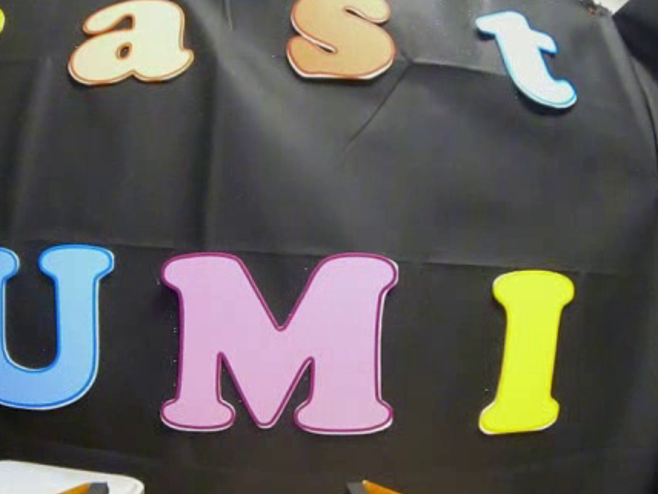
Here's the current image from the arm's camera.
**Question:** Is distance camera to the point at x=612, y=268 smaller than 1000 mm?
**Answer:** yep

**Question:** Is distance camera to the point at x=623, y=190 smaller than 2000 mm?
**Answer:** yep

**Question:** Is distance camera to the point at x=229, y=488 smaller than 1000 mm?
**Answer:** yep

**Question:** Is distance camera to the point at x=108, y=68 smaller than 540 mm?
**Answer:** nope

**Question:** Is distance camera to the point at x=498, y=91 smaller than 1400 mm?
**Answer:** yep

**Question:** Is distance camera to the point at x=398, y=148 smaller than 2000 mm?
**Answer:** yep

